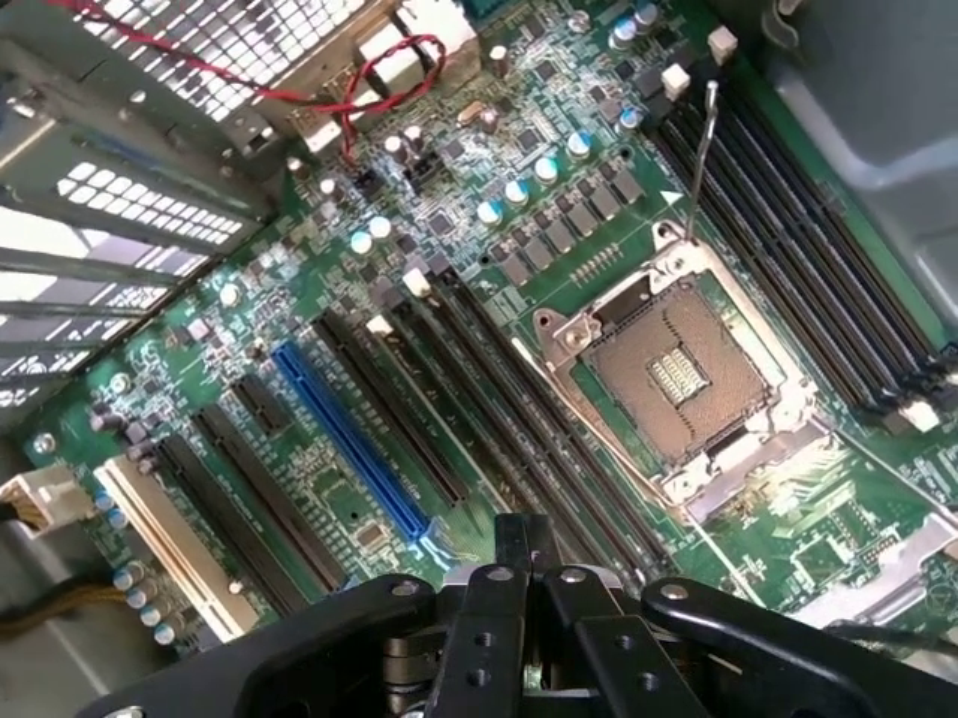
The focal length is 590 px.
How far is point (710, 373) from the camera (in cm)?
22.4
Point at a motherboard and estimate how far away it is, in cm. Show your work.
Location: (481, 322)
Opposite edges: (138, 332), (930, 310)
Span in pixels = sqrt((930 - 138)**2 + (332 - 310)**2) = 792 px
Physical span ~ 30.8 cm
Depth = focal length * physical span / span in pixels = 590 * 30.8 / 792 = 22.9 cm
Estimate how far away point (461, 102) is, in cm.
22.5
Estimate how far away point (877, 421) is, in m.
0.21
